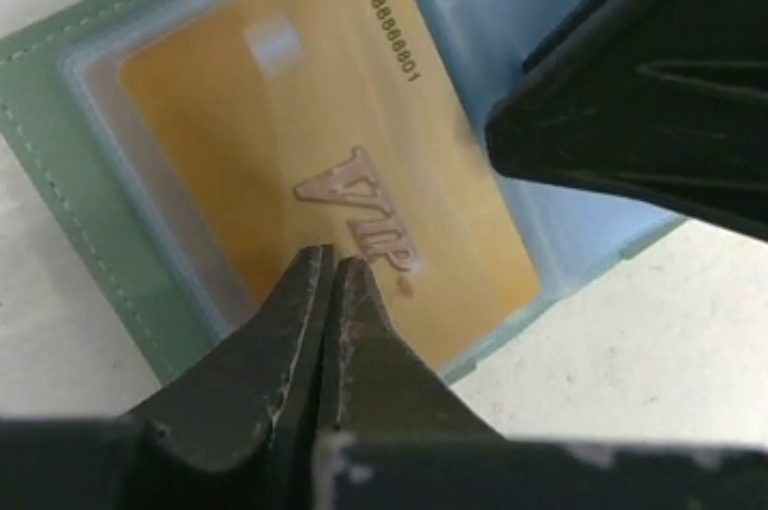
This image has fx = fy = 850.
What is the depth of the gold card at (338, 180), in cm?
16.3
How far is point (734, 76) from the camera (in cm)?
12.1
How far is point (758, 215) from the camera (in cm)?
12.8
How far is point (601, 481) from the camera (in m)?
0.032
